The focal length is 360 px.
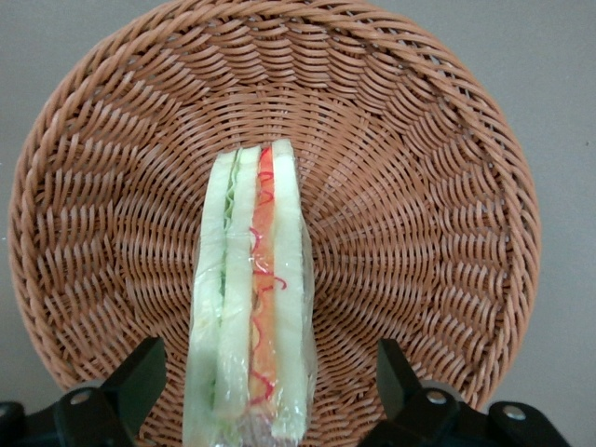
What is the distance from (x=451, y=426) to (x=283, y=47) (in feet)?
0.605

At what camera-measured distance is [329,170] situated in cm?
22.6

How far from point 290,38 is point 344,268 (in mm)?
140

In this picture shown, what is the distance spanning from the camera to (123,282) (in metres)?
0.248

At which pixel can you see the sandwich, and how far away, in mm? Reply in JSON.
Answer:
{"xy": [252, 308], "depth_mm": 152}

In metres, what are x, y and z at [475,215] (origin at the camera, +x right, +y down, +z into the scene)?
(0.100, -0.007, 0.206)

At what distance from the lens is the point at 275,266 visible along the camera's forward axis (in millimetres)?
161

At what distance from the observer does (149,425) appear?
0.759 ft

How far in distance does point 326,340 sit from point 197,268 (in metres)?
0.121

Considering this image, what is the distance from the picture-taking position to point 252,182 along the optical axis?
0.185 m

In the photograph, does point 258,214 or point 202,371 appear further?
point 258,214

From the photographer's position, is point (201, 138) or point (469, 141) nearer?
point (469, 141)

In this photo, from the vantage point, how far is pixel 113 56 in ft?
0.575

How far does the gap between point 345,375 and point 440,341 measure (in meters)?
0.070

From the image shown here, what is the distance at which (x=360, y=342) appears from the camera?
0.248m

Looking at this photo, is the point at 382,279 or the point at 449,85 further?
the point at 382,279

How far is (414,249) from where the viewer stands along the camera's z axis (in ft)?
0.772

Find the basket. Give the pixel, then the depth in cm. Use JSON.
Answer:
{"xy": [419, 186], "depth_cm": 22.8}

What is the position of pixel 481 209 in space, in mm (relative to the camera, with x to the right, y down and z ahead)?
(103, -11, 203)
